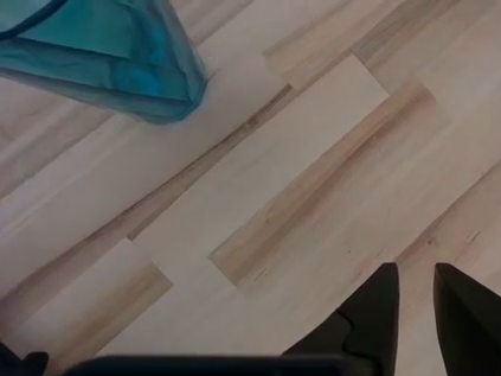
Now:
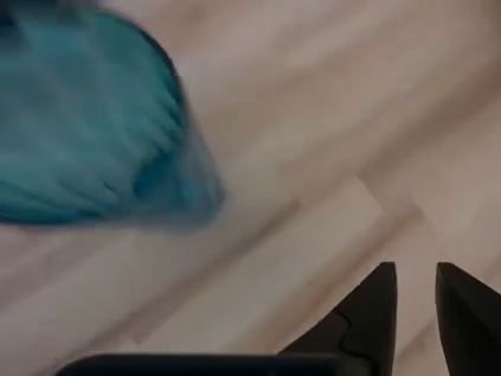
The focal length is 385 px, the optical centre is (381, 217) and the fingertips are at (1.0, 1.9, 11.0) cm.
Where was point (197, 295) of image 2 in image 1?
[188, 191]
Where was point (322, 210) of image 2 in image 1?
[317, 94]
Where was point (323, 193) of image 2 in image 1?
[317, 75]
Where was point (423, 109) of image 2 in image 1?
out of view
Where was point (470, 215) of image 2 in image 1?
[485, 95]
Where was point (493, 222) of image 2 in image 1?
out of view
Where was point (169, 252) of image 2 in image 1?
[154, 146]
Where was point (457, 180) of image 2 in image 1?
[470, 55]
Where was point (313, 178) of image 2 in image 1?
[304, 58]
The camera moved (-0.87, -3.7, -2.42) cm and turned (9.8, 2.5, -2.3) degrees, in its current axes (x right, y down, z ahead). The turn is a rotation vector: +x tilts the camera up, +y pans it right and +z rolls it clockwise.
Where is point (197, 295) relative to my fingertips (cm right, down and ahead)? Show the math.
Match in image 1: (188, 191)
Lens distortion: small
Without the rotation = (188, 191) rotated by (-9.8, -2.5, 2.3) degrees = (166, 249)
Disparity in y = 249 − 295 = -46 px
Pixels from centre = 249 − 217 = 32 px
Depth = (focal length × move down − pixels from centre × move ahead) / disparity = (385 × (-3.7) − 32 × (-2.42)) / (-46) = (-1424.5 − (-77.44)) / (-46) = -1347.06 / (-46) = 29.3 cm
Right of the camera ≈ -14.2 cm
Down from the camera ≈ 6.0 cm
From the fingertips = (right, down, depth) − fingertips = (-14.2, 6.0, 29.3) − (1.0, 1.9, 11.0) = (-15.2, 4.1, 18.3) cm
Between the fingers? no
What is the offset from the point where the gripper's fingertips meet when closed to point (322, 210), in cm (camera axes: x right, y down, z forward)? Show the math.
Match in image 1: (317, 94)
Lens distortion: small
Without the rotation = (317, 94) rotated by (-9.8, -2.5, 2.3) degrees = (306, 160)
Disparity in y = 160 − 210 = -50 px
Pixels from centre = 160 − 217 = -57 px
Depth = (focal length × move down − pixels from centre × move ahead) / disparity = (385 × (-3.7) − (-57) × (-2.42)) / (-50) = (-1424.5 − 137.94) / (-50) = -1562.44 / (-50) = 31.2 cm
Right of the camera = (x − centre x) × depth / focal length = (322 − 381) × 31.2 / 385 = -4.8 cm
Down from the camera = (y − centre y) × depth / focal length = (210 − 217) × 31.2 / 385 = -0.6 cm
From the fingertips = (right, down, depth) − fingertips = (-4.8, -0.6, 31.2) − (1.0, 1.9, 11.0) = (-5.8, -2.5, 20.2) cm
Between the fingers? no
